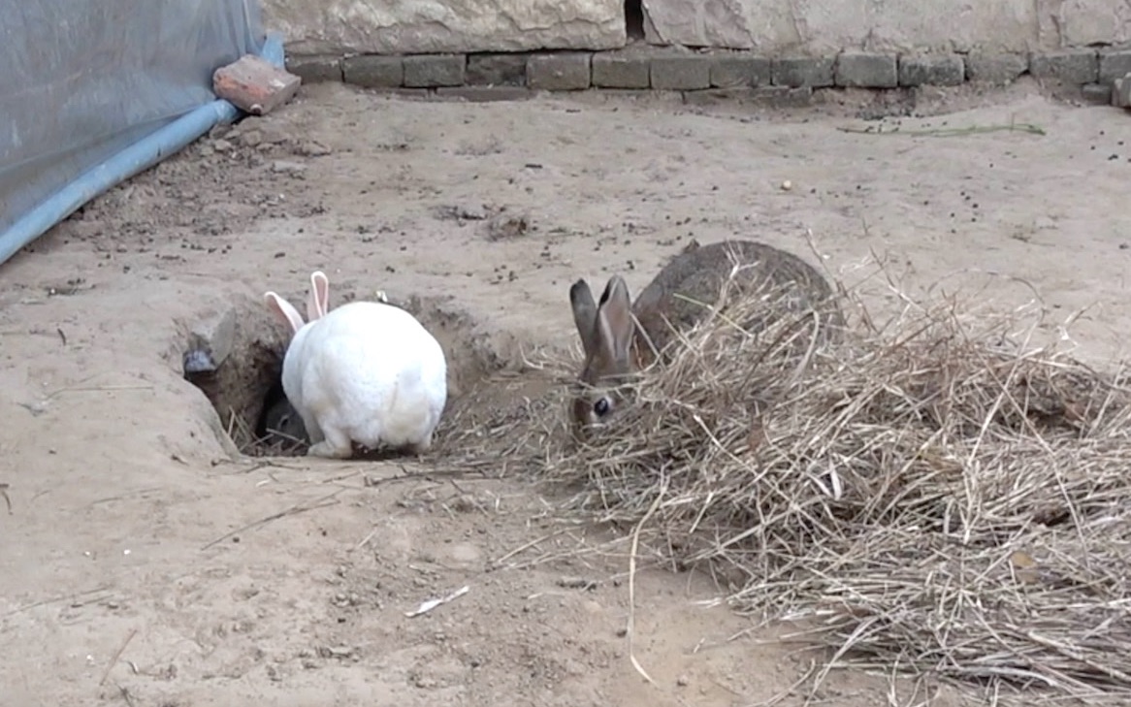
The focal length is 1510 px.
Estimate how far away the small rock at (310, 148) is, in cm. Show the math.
Endpoints: (293, 147), (331, 150)
Real size ≈ 19.1 cm
Size in the image = √((331 − 293)² + (150 − 147)²) = 38 px
Depth = focal length × real size / size in the image = 1510 × 19.1 / 38 = 759.0 cm
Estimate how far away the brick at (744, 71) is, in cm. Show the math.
Endpoints: (709, 71), (770, 71)
Real size ≈ 33.2 cm
Size in the image = 770 − 709 = 61 px
Depth = focal length × real size / size in the image = 1510 × 33.2 / 61 = 821.8 cm
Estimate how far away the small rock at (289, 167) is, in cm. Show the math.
Endpoints: (272, 165), (305, 170)
Real size ≈ 16.2 cm
Size in the image = √((305 − 272)² + (170 − 165)²) = 33 px
Depth = focal length × real size / size in the image = 1510 × 16.2 / 33 = 741.3 cm
